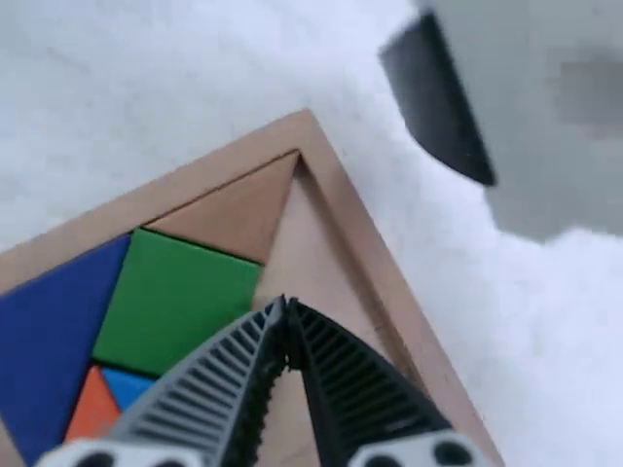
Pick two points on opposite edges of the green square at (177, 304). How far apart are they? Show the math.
Real size: about 3.7 cm
Edge pixels: (155, 376), (197, 245)
Size in the image = sqrt((197 - 155)^2 + (376 - 245)^2) = 138 px
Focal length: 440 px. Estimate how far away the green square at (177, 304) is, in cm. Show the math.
Depth = focal length * real size / size in the image = 440 * 3.7 / 138 = 11.8 cm
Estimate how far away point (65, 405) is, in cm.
11.6
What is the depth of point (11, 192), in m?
0.132
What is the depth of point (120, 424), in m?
0.081
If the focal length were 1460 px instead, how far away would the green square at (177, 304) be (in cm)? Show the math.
Depth = focal length * real size / size in the image = 1460 * 3.7 / 138 = 39.1 cm
